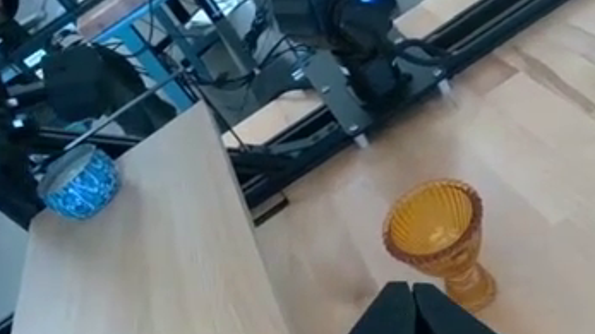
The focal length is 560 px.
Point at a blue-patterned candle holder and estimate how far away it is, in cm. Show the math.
Pixel: (78, 187)
Edges: (52, 210), (106, 156)
Size in the image = √((106 - 52)² + (210 - 156)²) = 76 px
Actual size ≈ 6.0 cm
Depth = focal length × actual size / size in the image = 560 × 6.0 / 76 = 44.2 cm
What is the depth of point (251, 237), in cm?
34.4
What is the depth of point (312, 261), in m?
0.527
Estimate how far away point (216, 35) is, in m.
2.690
